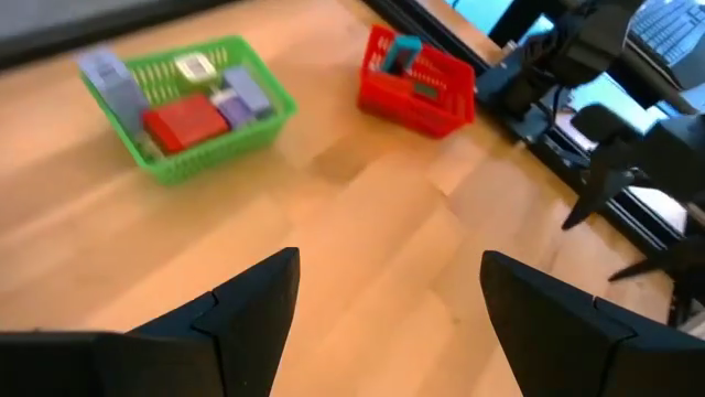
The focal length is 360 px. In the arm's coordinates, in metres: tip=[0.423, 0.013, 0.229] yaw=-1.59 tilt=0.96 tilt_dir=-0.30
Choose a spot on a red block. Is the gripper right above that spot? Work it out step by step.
Red block: at (181, 119)
Spot straight below the gripper: (265, 363)
Gap right in the picture ~ -0.106 m
Gap up in the picture ~ 0.179 m
Picture right, in the arm's axes = (cos(yaw), sin(yaw)) = (cos(-1.59), sin(-1.59)) = (-0.019, -1.000)
Picture up, in the arm's axes = (-sin(yaw), cos(yaw)) = (1.000, -0.019)
Move = gap right * picture right + gap up * picture up = -0.106 * (-0.019, -1.000) + 0.179 * (1.000, -0.019) = (0.181, 0.103) m
Goal = tip + move = (0.423, 0.013) + (0.181, 0.103) = (0.604, 0.116) m
Length of the move = sqrt(0.181**2 + 0.103**2) = 0.208 m
Lined up (within 0.02 m)? 0.208 >= 0.02, so no
